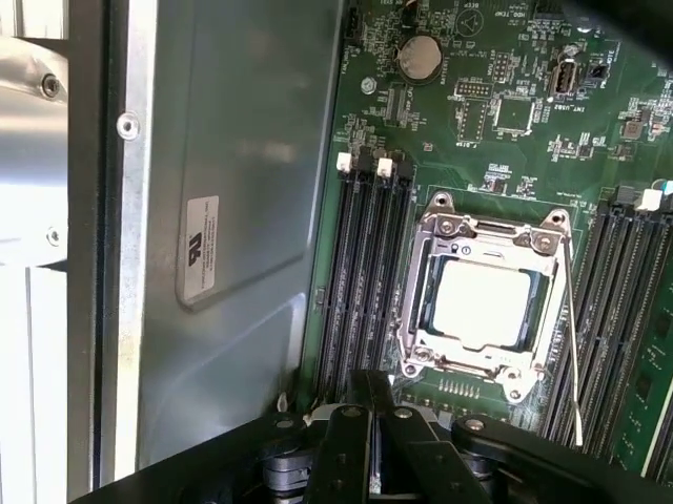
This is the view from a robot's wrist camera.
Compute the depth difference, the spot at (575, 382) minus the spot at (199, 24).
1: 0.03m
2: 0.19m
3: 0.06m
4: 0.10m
4: 0.10m
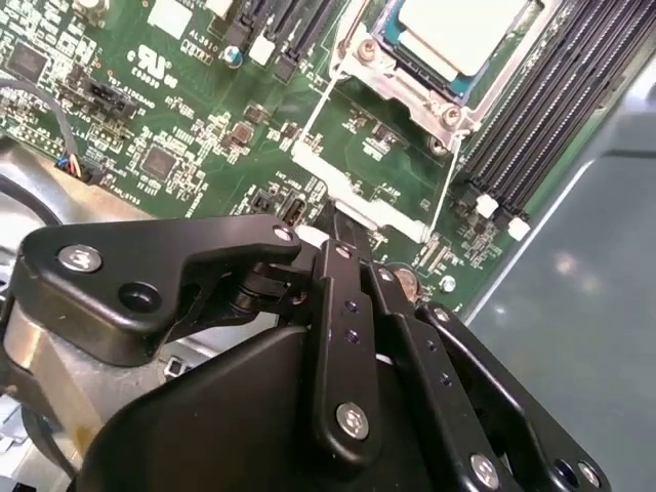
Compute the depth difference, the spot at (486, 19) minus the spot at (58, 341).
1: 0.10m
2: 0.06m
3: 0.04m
1: 0.10m
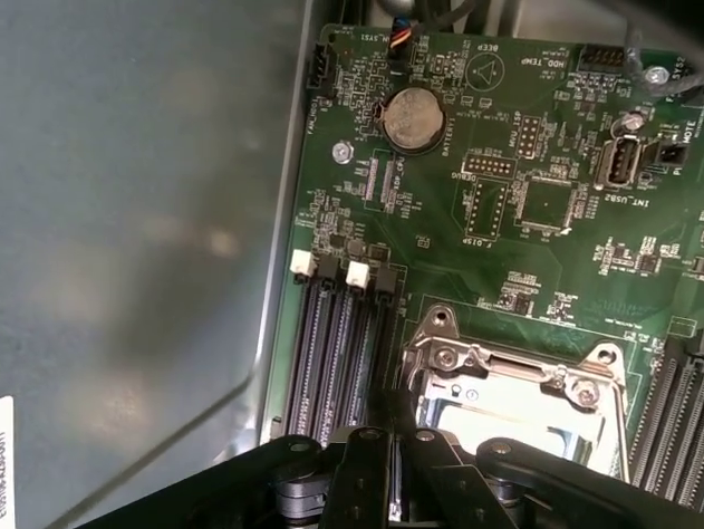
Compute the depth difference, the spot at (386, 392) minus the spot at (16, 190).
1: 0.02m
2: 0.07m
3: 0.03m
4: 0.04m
2: 0.07m
